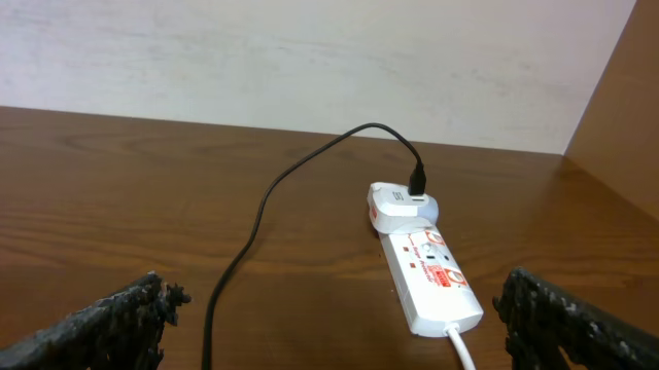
How far must the end effector travel sideways and vertically to aim directly at the narrow white power strip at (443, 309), in centimetres?
Answer: Right: 9.6 centimeters, down: 13.9 centimeters.
Please estimate how far the narrow white power strip lies ahead of the gripper tips along its pointing axis. (in centimetres)
Answer: 13.7 centimeters.
